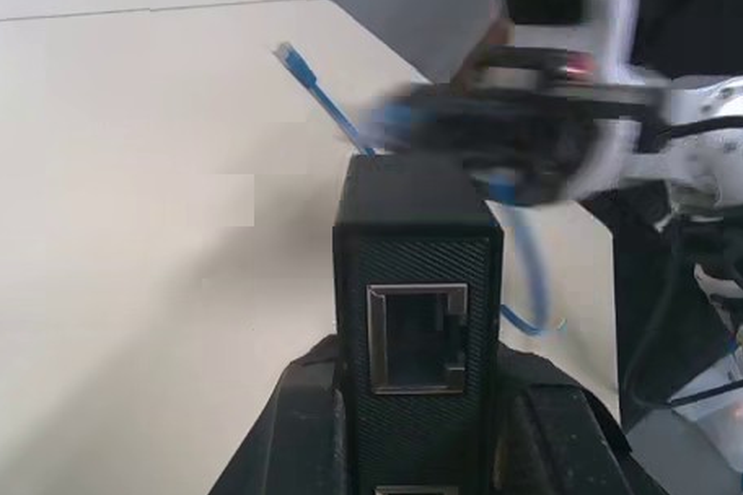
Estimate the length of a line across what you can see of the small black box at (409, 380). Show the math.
True size ≈ 1.8 cm
Edge pixels: (344, 380), (492, 380)
Apparent size = 492 - 344 = 148 px
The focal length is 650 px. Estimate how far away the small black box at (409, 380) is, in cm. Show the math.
Depth = focal length * true size / apparent size = 650 * 1.8 / 148 = 7.9 cm
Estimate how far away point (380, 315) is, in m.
0.08
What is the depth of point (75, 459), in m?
0.19
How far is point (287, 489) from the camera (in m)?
0.06
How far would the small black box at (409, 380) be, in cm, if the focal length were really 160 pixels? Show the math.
Depth = focal length * true size / apparent size = 160 * 1.8 / 148 = 1.9 cm
